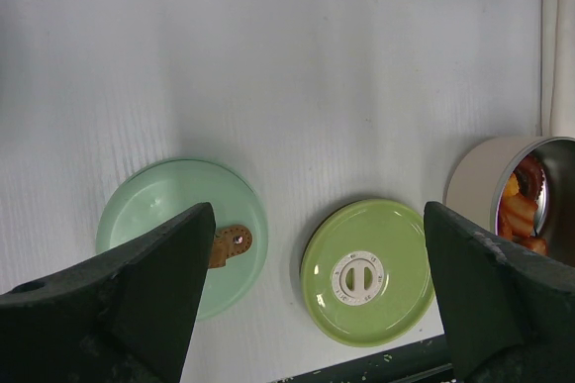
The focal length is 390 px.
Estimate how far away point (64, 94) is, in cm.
23.5
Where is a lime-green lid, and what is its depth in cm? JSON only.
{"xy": [366, 273], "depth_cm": 29.5}
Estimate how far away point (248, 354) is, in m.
0.283
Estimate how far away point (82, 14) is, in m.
0.235
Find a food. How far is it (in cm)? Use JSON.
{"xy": [522, 190], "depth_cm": 32.7}
